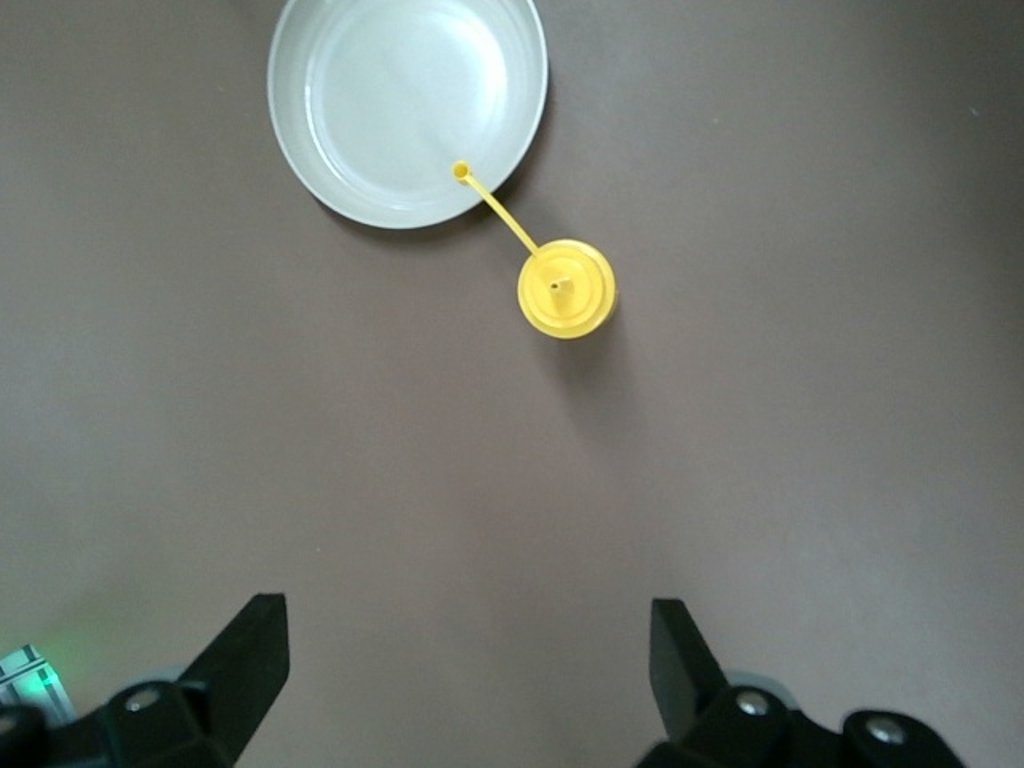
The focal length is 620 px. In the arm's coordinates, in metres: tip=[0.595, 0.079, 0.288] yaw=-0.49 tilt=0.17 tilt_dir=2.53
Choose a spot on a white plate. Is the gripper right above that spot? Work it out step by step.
White plate: pixel (389, 92)
Going straight down, the gripper lands at: (565, 430)
Error right in the image ~ -0.124 m
Error up in the image ~ 0.245 m
Image right, in the arm's axes = (cos(yaw), sin(yaw)) = (cos(-0.49), sin(-0.49)) = (0.882, -0.471)
Image up, in the arm's axes = (-sin(yaw), cos(yaw)) = (0.471, 0.882)
Move = error right * image right + error up * image up = -0.124 * (0.882, -0.471) + 0.245 * (0.471, 0.882) = (0.006, 0.274) m
Target = tip + move = (0.595, 0.079) + (0.006, 0.274) = (0.601, 0.353) m
Distance to move = sqrt(0.006**2 + 0.274**2) = 0.274 m
Lined up (within 0.02 m)? 0.274 >= 0.02, so no
